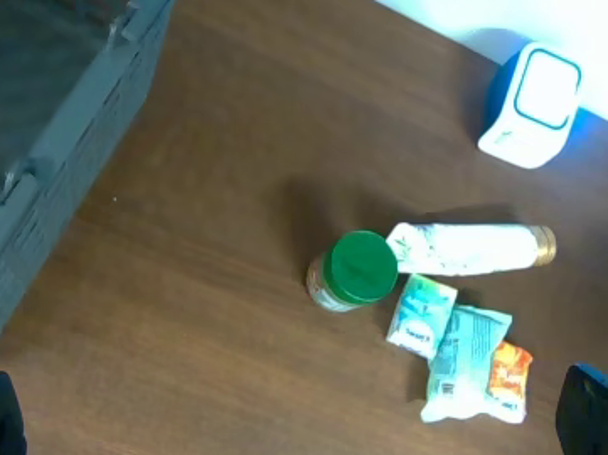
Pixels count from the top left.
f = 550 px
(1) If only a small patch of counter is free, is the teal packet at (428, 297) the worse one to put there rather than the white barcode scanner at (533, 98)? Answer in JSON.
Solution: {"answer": "no"}
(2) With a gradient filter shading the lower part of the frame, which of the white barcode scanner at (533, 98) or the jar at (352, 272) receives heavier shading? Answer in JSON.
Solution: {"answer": "the jar"}
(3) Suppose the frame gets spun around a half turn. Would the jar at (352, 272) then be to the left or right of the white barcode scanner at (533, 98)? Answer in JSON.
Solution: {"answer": "right"}
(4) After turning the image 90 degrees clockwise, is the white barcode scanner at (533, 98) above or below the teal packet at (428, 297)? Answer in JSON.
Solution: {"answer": "below"}
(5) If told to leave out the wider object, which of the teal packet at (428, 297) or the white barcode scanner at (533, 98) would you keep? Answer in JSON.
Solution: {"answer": "the teal packet"}
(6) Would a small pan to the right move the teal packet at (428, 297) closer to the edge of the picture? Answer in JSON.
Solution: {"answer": "no"}
